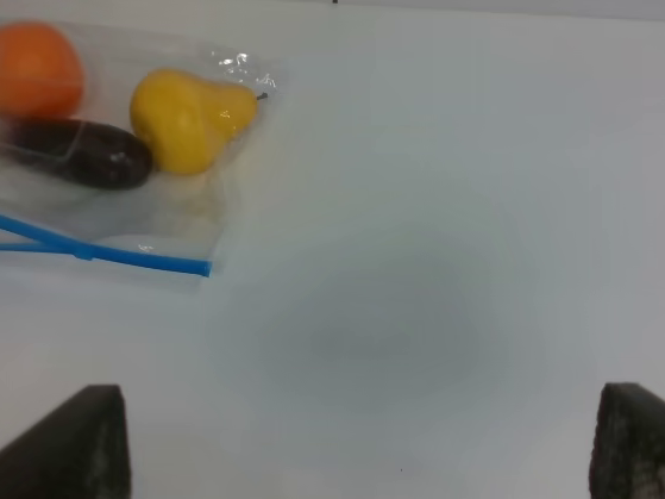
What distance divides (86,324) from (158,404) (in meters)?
0.079

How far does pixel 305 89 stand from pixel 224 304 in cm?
22.6

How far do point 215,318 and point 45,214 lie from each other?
0.158 meters

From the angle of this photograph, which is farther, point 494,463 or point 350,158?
point 350,158

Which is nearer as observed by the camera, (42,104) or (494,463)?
(494,463)

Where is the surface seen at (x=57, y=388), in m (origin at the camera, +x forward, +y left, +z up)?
(0.431, 0.161, -0.082)

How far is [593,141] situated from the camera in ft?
1.864

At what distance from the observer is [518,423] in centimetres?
41.2

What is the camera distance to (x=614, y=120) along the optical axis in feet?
1.914

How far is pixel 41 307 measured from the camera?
46.8 cm

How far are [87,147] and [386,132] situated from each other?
224 mm

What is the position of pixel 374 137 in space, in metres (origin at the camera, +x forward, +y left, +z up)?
(0.571, -0.033, 0.088)

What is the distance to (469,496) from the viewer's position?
38.4cm

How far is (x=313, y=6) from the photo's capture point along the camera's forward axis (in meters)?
0.694

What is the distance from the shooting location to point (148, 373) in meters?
0.435

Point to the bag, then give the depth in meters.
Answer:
(101, 154), 0.516 meters

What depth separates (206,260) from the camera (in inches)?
19.28
